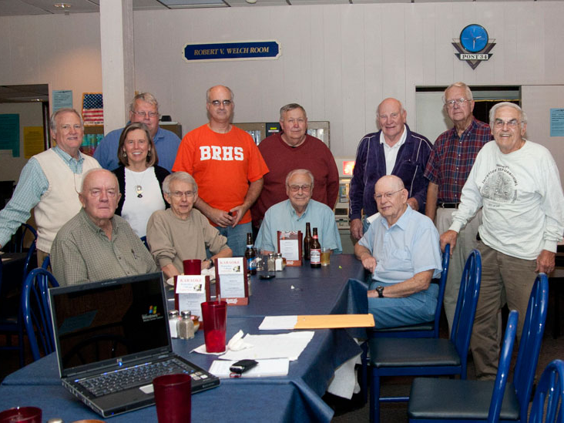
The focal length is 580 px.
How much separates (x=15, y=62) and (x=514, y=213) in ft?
21.4

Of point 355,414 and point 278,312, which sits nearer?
point 278,312

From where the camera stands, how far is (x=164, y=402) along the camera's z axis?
1.21 metres

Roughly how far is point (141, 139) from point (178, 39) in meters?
3.78

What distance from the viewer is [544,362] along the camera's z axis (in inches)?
159

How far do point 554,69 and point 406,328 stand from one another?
15.9 feet

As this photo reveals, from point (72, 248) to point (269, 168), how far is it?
2219 millimetres

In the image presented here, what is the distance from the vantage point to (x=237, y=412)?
1.38m

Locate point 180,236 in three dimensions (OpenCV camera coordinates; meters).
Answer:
(-0.60, 0.15, 3.40)

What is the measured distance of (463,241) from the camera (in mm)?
4074

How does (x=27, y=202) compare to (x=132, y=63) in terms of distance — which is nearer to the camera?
(x=27, y=202)

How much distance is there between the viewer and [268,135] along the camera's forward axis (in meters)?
6.66

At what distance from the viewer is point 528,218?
3.17 m

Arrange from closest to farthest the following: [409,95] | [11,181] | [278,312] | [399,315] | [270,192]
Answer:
[278,312]
[399,315]
[270,192]
[409,95]
[11,181]

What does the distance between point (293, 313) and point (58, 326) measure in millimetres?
1017

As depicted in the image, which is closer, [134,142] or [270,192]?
[134,142]

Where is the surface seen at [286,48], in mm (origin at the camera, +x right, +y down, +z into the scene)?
(51, -1944, 6899)

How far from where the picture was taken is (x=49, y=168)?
3354mm

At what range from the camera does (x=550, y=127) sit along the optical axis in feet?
22.1

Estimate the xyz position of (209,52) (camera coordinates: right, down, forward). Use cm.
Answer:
(-88, -193, 697)

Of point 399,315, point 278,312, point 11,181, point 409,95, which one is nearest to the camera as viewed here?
point 278,312

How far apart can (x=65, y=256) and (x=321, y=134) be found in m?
4.42

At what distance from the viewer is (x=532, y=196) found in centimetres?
315
